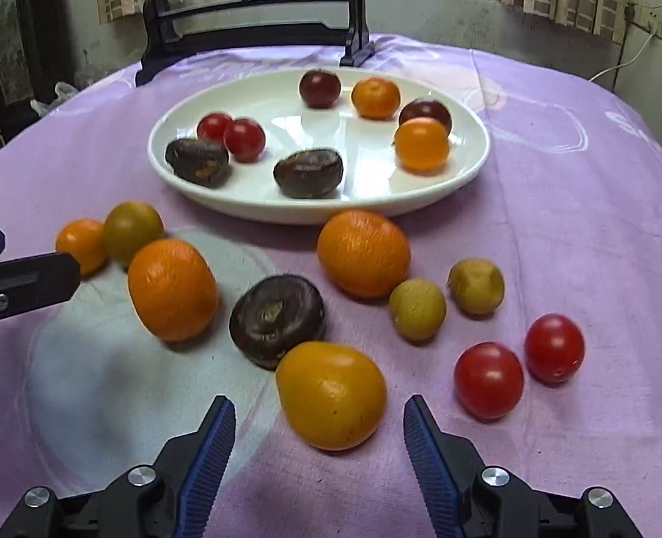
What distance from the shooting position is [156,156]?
22.8cm

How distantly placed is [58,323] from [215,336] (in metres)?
0.102

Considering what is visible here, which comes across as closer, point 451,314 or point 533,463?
point 533,463

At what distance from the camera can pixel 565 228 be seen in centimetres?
21.7

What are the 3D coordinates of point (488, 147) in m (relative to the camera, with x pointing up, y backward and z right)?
(0.085, -0.233, 0.107)

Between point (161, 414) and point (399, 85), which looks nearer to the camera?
point (161, 414)

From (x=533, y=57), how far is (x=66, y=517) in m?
1.241

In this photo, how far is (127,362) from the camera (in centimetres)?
15.6

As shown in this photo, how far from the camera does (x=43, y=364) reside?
6.02 inches

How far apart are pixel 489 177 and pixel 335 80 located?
0.554 ft

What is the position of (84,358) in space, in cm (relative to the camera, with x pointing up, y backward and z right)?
(-4.2, -15.7, -12.5)

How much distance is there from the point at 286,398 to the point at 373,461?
0.135ft

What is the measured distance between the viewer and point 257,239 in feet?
0.702

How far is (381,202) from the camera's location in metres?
0.182

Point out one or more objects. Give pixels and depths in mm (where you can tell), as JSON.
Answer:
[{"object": "dark chestnut", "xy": [276, 318], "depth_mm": 153}, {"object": "white plate", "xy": [470, 160]}, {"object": "yellow-orange fruit", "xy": [331, 395], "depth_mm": 115}]

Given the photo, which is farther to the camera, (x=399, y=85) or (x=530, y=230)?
(x=399, y=85)

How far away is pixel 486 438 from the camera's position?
13.0cm

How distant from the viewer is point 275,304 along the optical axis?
15.8 centimetres
